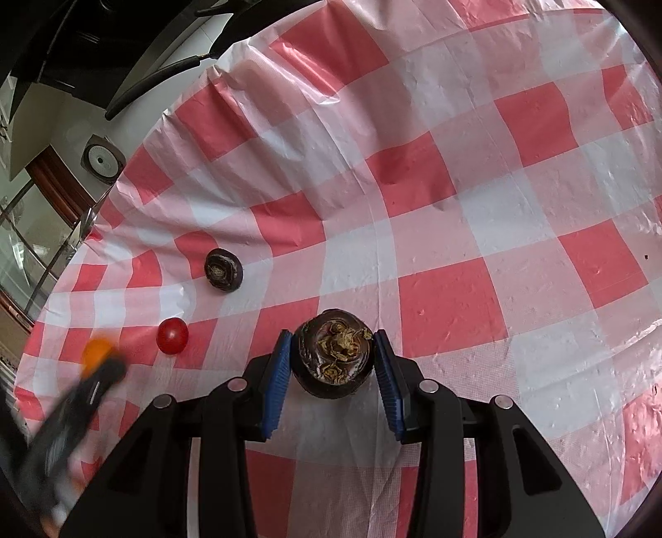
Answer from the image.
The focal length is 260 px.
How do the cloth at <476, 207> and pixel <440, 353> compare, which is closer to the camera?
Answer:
pixel <440, 353>
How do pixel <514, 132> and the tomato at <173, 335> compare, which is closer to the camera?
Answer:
pixel <514, 132>
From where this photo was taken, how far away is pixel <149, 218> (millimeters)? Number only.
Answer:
223
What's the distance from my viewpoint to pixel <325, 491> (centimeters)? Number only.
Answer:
9.2
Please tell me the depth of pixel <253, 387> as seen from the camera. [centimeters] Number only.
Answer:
7.8
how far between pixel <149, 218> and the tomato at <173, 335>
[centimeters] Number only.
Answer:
13.1
